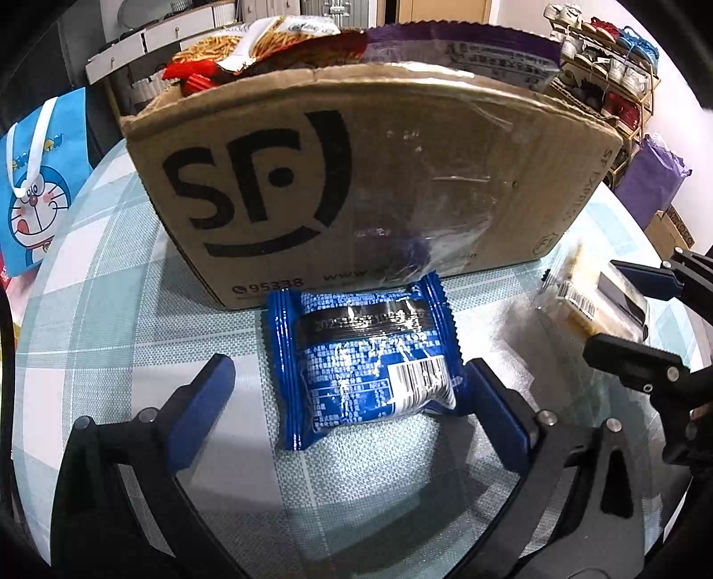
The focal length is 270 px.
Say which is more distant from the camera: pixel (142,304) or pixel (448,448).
Pixel (142,304)
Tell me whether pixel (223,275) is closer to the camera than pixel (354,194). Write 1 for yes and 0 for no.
0
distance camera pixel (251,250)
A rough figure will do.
104mm
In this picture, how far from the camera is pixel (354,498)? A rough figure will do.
94mm
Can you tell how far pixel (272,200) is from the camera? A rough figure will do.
85mm
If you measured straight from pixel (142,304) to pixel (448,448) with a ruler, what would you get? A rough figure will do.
230mm
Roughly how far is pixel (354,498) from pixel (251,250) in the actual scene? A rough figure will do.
117mm
